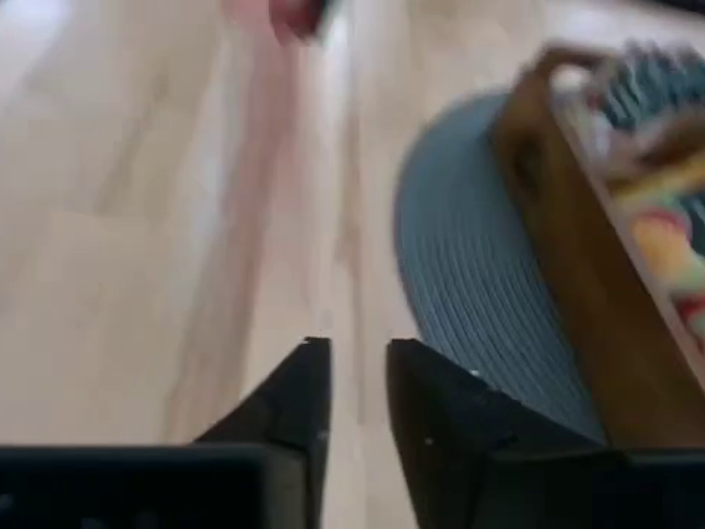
Query: Please tell me the depth of the surface at (428, 462) as seen from the camera.
Result: About 3.2 in
Query: Please tell me the depth of the surface at (569, 304) as seen from the camera.
Result: About 9.4 in
Query: Please tell me the depth of the surface at (191, 34) as seen from the camera.
Result: About 12.3 in
Query: Please tell me the depth of the surface at (175, 321) as seen from the camera.
Result: About 7.4 in
Query: Please tell me the depth of the surface at (666, 419) as seen from the camera.
Result: About 7.3 in
